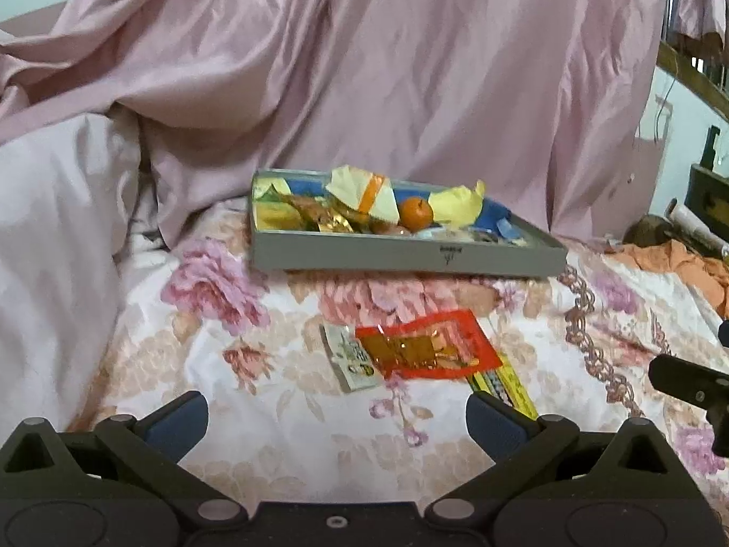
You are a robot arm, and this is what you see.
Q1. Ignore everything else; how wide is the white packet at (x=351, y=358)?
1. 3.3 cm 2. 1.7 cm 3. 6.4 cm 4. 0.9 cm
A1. 1

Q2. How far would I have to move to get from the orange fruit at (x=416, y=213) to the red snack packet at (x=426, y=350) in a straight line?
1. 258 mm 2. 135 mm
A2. 2

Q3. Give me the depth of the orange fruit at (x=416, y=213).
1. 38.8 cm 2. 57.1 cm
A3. 1

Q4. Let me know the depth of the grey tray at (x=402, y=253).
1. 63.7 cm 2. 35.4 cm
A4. 2

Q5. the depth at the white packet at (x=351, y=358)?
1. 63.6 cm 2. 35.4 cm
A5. 2

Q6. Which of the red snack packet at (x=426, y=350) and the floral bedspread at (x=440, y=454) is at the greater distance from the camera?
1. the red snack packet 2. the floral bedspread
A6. 1

